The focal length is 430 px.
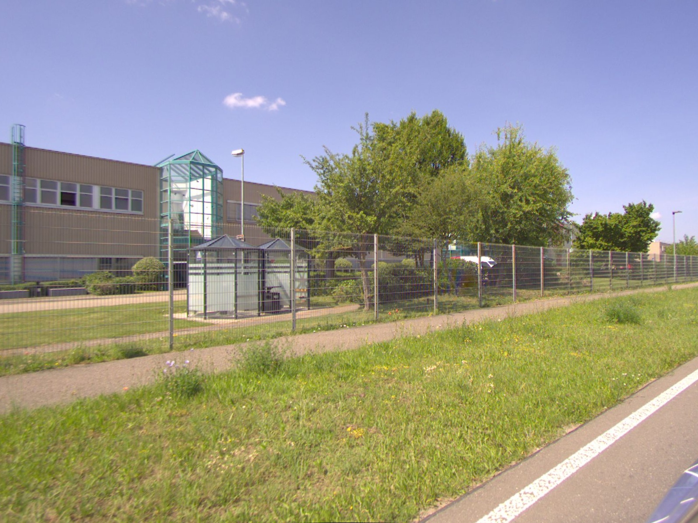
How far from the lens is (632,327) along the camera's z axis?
372 inches

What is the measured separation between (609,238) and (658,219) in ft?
16.0

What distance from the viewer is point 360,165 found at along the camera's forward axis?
448 inches

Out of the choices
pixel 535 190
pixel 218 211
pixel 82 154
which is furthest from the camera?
pixel 218 211

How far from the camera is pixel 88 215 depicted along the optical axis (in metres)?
33.9

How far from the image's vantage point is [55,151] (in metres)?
32.4

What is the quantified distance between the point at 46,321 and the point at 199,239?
24.5 m

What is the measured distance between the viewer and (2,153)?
30109mm

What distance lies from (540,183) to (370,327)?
45.2ft

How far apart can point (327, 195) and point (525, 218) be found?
1052cm

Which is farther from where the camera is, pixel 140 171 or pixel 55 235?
pixel 140 171

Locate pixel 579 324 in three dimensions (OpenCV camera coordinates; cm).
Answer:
(539, 140, 1011)

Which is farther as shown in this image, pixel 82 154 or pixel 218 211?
pixel 218 211

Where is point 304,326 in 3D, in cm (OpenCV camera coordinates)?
(-94, 133, 924)

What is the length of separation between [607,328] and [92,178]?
3658cm

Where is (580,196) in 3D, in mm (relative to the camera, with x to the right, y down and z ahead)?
(14518, -3948, 27045)

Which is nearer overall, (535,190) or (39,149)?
(535,190)

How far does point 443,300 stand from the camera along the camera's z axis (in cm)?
1525

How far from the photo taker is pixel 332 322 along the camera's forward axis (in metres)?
10.2

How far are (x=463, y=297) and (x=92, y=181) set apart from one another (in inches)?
1230

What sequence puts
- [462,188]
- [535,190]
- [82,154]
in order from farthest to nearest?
[82,154] → [535,190] → [462,188]

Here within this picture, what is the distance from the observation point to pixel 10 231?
30414mm

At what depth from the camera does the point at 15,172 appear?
3046 cm
